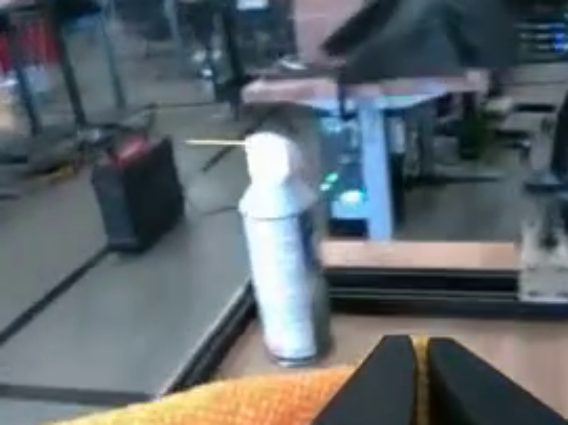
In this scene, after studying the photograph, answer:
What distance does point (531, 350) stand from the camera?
59.7 centimetres

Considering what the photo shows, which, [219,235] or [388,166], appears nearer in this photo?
[388,166]

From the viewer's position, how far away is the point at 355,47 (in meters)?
0.431

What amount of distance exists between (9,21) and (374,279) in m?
3.818

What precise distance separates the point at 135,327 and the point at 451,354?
2273mm

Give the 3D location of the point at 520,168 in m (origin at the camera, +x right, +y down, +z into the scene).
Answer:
(1.056, -0.195, 2.941)

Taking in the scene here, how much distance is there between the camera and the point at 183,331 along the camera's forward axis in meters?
2.201

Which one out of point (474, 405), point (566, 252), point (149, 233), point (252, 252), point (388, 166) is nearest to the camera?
point (474, 405)

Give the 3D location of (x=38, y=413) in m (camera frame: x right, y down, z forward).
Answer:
(-0.667, 0.555, 1.905)

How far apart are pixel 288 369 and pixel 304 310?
0.066m

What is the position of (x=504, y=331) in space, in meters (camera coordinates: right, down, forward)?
(0.213, 0.115, 0.633)

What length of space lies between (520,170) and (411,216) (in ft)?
2.104

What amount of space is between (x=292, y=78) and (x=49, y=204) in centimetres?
189.5

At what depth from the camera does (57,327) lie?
236.1 cm

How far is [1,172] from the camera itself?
3.954 m

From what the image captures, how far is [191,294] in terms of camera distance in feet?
8.019

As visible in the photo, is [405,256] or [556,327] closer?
[556,327]

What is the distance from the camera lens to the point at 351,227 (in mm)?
2503

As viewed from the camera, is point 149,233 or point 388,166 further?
point 149,233

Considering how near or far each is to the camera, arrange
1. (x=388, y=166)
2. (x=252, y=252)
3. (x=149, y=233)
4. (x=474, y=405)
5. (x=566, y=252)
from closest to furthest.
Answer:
(x=474, y=405) < (x=252, y=252) < (x=566, y=252) < (x=388, y=166) < (x=149, y=233)

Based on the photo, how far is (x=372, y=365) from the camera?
0.295 feet

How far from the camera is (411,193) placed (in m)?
2.862

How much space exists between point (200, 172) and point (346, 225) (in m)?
1.386
